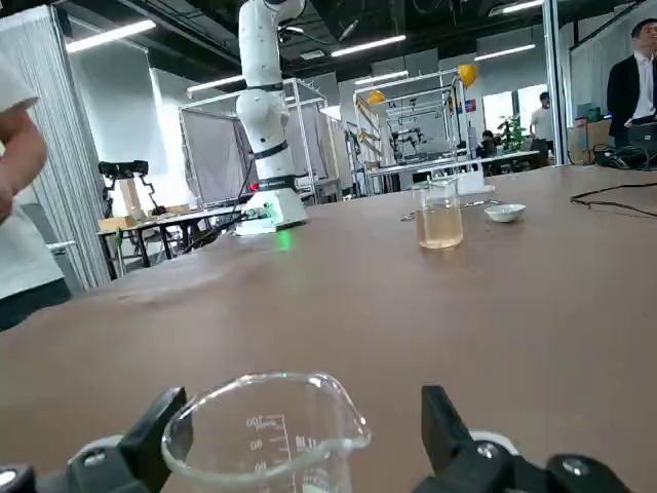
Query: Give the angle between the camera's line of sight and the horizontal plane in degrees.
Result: 11
